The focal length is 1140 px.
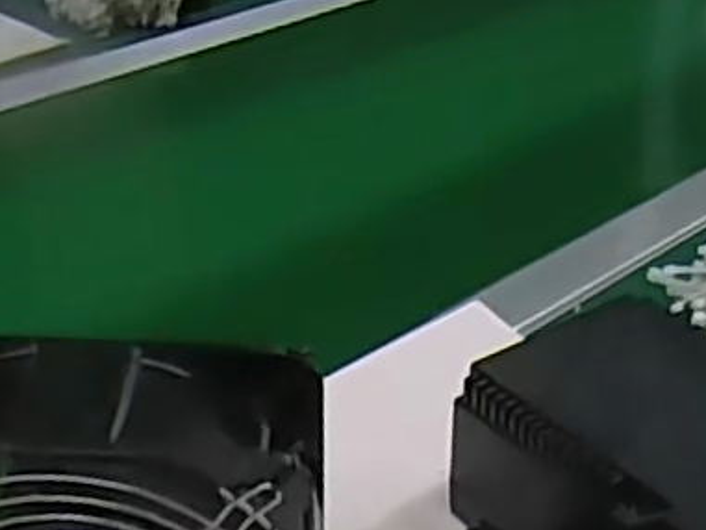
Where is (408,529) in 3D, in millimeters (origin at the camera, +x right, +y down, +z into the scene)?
(25, 117, 498)

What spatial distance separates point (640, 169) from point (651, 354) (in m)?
1.044

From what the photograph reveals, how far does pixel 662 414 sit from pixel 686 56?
3.630 feet

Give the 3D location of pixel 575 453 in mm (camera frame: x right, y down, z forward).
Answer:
(86, 73, 433)

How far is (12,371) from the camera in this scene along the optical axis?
35.3cm

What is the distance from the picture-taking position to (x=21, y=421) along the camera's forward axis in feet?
1.116

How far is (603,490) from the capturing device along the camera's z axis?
1.389 ft

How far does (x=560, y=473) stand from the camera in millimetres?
439

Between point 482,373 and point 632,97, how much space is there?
1053mm

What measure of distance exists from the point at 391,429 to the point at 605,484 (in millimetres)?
170

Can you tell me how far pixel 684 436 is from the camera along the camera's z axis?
1.406 feet

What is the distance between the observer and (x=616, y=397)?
1.483 feet

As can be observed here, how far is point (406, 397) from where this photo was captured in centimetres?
58.7

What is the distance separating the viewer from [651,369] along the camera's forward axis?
0.473 m

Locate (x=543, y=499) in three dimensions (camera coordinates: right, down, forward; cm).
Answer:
(7.6, 9.4, 44.8)

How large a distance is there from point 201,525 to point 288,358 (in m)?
0.062

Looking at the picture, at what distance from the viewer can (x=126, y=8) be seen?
3.097ft

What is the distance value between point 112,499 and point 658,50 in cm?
122.4
